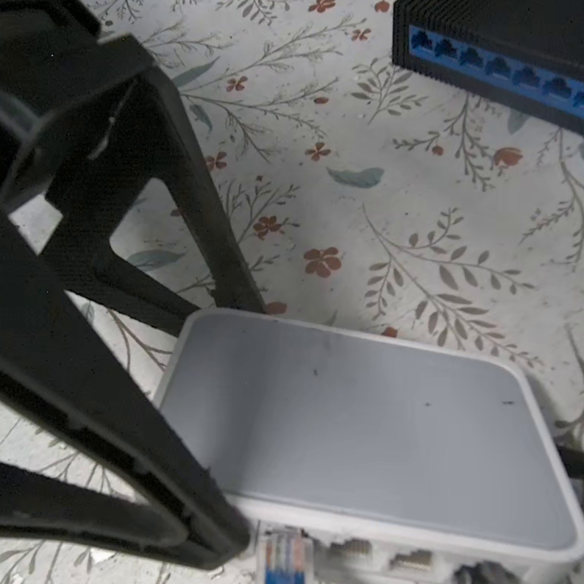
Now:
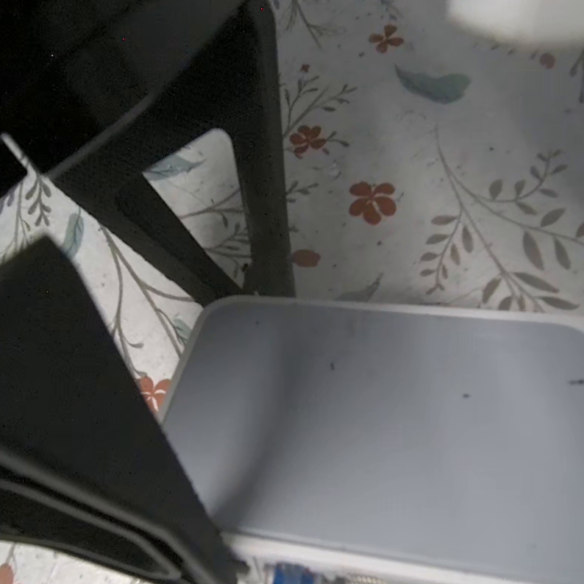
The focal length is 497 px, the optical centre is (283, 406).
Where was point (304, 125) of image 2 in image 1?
[264, 216]
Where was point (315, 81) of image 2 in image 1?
[268, 185]
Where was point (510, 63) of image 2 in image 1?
[411, 156]
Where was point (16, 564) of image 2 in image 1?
out of view
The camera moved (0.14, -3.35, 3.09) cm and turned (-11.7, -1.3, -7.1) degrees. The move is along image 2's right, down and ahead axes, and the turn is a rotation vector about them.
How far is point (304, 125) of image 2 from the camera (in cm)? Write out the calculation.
In image 1: (264, 216)
Lens distortion: small, but non-square pixels can throw off triangulation
Depth by eye ≈ 18.3 cm
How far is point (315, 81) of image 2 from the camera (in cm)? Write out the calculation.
In image 1: (268, 185)
Lens distortion: small, but non-square pixels can throw off triangulation
Depth by eye ≈ 18.8 cm
